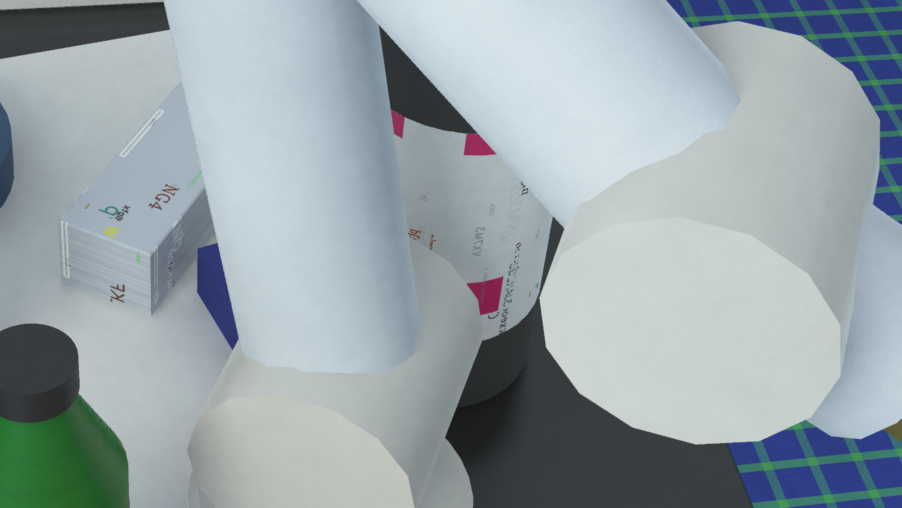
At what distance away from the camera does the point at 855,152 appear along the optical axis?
0.57 meters

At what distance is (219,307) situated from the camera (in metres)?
0.86

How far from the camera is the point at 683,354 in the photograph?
0.55m

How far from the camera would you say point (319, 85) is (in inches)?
23.74

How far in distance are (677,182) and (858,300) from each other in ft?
0.23

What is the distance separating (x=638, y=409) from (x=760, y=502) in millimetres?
1254

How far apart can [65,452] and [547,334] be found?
16.6 centimetres

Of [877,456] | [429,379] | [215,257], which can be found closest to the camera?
[429,379]

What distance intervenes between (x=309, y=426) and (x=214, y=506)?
98 millimetres

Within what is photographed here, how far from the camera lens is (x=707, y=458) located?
0.85 metres

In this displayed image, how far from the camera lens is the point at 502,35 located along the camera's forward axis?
1.749 ft

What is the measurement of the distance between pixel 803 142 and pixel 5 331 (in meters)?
0.25

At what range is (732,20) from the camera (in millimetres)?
2318

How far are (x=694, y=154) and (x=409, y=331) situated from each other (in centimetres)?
18.2

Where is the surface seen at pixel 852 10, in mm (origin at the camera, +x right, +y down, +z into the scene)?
(480, -290, 2356)

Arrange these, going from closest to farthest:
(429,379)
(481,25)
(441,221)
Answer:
(481,25) → (429,379) → (441,221)

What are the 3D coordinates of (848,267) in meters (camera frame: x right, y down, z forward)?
(0.109, 0.004, 0.541)

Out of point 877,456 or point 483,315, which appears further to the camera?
point 877,456

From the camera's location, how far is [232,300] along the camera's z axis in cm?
67.6

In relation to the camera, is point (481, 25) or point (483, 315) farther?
point (483, 315)

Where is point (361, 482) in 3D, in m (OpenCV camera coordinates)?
(-0.031, 0.079, 0.685)

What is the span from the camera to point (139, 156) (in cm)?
88.9

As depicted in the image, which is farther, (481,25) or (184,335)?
(184,335)
